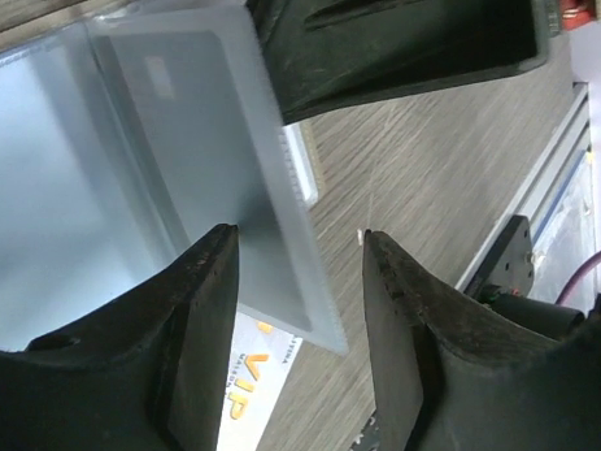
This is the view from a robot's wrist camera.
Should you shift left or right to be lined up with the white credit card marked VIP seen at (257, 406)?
left
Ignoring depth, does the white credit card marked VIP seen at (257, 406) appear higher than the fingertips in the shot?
no
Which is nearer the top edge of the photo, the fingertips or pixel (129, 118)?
pixel (129, 118)
